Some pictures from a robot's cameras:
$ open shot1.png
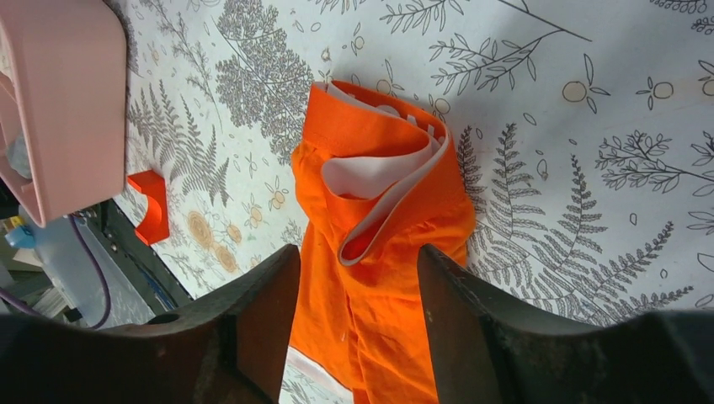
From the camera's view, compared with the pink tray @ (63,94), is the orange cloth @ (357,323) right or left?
right
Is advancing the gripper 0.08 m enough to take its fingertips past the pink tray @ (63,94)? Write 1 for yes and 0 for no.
0
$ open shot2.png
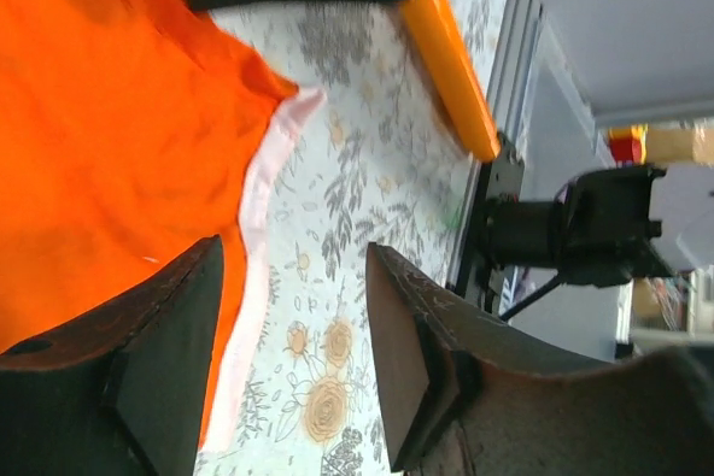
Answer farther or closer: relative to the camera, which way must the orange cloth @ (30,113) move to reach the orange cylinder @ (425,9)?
farther
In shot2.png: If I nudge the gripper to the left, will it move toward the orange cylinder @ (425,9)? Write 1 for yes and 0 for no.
0
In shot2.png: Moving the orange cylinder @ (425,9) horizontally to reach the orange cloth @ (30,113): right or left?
left
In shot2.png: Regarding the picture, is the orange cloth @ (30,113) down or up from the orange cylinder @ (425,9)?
down
